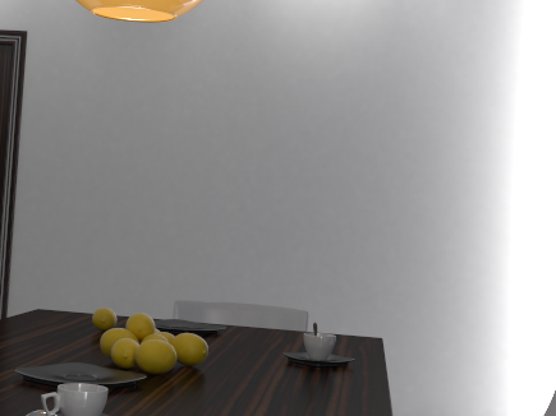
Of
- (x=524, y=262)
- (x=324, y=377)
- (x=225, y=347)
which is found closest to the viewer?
(x=324, y=377)

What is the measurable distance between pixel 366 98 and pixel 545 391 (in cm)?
177

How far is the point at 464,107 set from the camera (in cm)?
600

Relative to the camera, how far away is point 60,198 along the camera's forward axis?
243 inches

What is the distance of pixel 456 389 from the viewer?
5.99 meters

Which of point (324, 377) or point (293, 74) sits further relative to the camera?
point (293, 74)

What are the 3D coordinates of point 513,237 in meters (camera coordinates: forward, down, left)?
(5.98, 0.15, -1.21)

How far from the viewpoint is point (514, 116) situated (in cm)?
598

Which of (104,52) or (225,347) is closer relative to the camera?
(225,347)

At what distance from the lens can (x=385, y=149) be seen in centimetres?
603

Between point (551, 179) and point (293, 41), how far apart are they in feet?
5.00

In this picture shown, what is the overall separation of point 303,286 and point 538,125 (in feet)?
4.85

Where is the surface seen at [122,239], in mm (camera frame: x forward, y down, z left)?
(6134, 171, 850)

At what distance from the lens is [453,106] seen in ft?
19.7

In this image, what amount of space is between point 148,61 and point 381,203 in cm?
147

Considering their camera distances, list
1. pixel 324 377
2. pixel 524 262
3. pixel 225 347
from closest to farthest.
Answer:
pixel 324 377, pixel 225 347, pixel 524 262

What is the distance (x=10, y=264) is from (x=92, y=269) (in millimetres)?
465

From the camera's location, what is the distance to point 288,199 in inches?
239

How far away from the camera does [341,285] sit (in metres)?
6.04

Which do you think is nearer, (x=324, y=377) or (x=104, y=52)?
(x=324, y=377)

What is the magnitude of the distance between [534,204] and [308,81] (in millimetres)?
1339

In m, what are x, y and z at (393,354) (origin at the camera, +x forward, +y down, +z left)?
(6.02, 0.77, -0.60)

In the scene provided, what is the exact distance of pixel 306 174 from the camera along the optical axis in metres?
6.06
